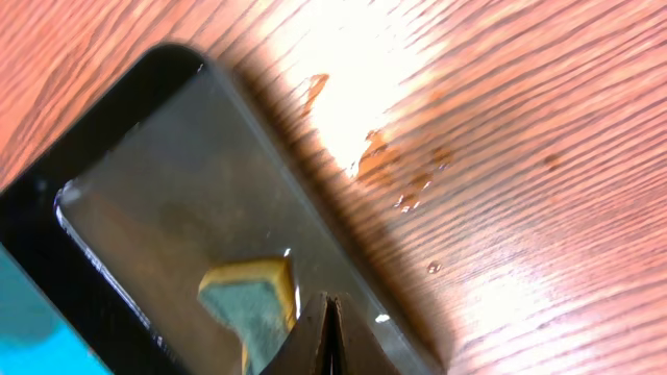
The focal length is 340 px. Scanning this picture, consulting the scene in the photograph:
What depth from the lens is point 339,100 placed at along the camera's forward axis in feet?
0.605

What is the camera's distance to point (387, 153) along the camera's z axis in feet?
0.615

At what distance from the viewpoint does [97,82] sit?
0.209 m

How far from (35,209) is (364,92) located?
223 mm

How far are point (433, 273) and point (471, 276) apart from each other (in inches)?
0.86

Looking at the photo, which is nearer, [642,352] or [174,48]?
[174,48]

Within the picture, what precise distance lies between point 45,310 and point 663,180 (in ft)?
1.384

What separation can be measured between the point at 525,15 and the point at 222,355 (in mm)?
282

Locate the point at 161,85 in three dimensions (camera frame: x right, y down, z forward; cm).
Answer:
(-9.2, -5.5, 18.3)

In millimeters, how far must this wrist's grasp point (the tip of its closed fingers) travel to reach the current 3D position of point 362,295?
123

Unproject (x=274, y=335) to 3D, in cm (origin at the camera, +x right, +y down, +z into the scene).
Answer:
(-3.7, 9.9, 22.3)

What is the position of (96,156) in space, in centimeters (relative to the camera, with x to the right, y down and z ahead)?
(-15.0, -1.9, 21.4)

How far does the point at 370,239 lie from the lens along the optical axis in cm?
20.3

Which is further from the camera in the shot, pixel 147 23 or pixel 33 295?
pixel 33 295

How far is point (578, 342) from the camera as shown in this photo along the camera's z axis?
0.196 meters

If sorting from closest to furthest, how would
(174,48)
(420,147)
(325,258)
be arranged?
(174,48)
(420,147)
(325,258)

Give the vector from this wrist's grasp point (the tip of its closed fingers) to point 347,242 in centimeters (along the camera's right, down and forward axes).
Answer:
(1.0, -0.1, 10.8)

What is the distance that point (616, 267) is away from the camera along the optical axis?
18.0 cm

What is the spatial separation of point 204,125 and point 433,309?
17.7cm

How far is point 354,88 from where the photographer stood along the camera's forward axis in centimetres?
18.1

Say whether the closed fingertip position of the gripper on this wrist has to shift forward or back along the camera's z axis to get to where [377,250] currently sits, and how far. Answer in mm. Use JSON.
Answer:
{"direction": "forward", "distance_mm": 109}

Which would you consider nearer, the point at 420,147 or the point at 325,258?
the point at 420,147

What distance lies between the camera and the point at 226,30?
18.6 centimetres

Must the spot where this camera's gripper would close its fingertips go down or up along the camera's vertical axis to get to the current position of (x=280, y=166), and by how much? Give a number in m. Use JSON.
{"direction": "up", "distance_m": 0.046}

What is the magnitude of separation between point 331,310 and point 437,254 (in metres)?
0.131

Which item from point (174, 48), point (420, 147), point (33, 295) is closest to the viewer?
point (174, 48)

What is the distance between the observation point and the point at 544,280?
19.0 centimetres
